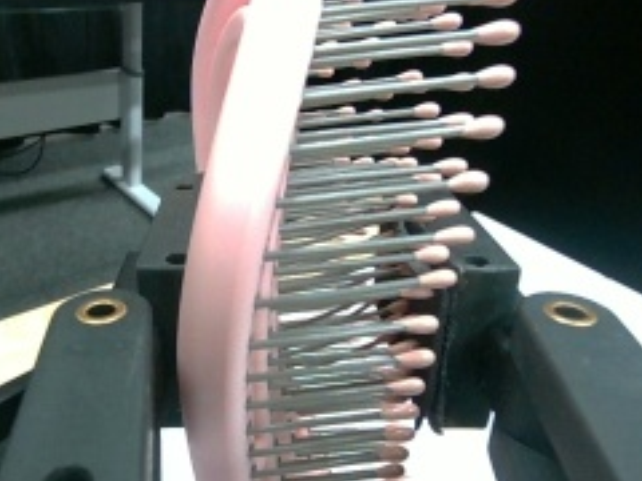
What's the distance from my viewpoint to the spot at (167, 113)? 2.359m
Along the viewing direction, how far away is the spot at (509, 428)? 0.085m
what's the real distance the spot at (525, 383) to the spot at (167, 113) 2.438m
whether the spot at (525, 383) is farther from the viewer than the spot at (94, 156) no
